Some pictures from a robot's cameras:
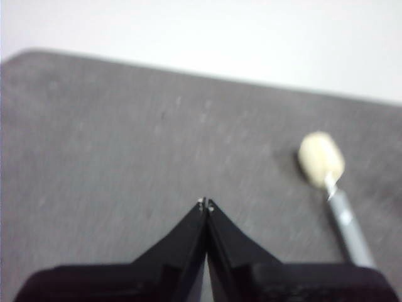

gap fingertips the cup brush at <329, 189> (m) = 0.311
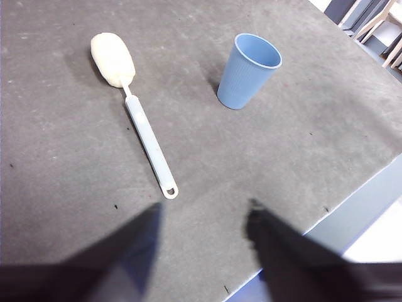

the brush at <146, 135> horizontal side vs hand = left
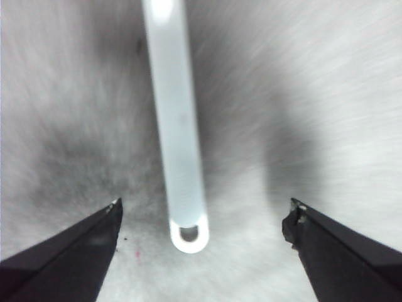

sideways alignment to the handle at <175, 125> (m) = 0.016 to the left
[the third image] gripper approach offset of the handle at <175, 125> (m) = 0.036
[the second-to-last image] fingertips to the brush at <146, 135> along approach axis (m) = 0.260
